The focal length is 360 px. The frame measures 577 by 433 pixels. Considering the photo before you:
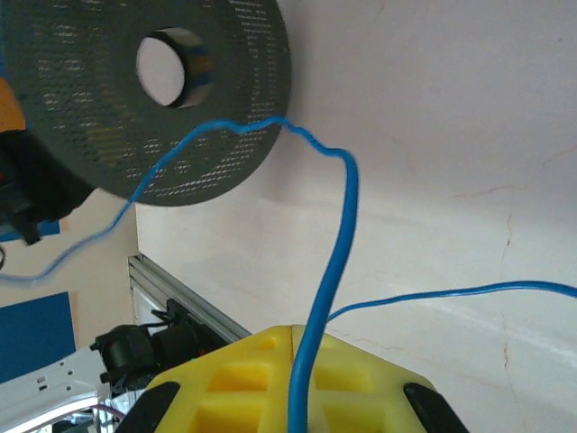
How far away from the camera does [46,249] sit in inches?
26.67

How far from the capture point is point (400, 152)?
26.6cm

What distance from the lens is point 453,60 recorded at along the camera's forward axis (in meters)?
0.228

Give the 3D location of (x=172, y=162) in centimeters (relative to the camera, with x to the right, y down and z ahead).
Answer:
(-8.4, -3.9, 26.0)

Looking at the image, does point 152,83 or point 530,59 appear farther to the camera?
point 152,83

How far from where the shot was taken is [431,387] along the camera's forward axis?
0.203ft

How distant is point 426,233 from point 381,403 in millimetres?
220

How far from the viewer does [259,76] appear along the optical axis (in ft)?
0.910

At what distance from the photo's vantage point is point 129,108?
0.775ft

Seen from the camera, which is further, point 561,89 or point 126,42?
point 126,42

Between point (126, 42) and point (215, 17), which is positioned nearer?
point (126, 42)

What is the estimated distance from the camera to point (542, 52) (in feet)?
0.636

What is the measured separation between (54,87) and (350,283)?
0.872 feet

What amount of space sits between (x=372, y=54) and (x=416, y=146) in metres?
0.081

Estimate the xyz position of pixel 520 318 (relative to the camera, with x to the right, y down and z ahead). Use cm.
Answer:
(14.7, 6.5, 22.1)

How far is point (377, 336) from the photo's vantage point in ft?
1.010

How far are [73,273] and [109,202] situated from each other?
0.531 ft

